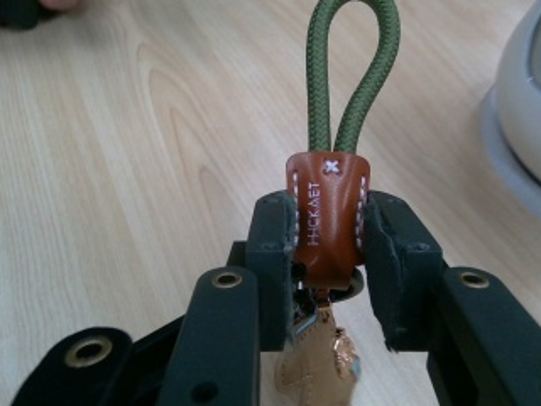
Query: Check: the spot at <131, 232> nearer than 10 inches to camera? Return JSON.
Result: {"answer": true}
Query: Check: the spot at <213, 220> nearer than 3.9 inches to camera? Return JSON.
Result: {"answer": false}
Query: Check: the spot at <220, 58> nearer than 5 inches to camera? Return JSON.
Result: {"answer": false}
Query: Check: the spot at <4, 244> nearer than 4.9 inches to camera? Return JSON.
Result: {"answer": false}
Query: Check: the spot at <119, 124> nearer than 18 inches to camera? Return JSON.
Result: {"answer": true}
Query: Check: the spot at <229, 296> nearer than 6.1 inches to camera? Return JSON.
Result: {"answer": true}
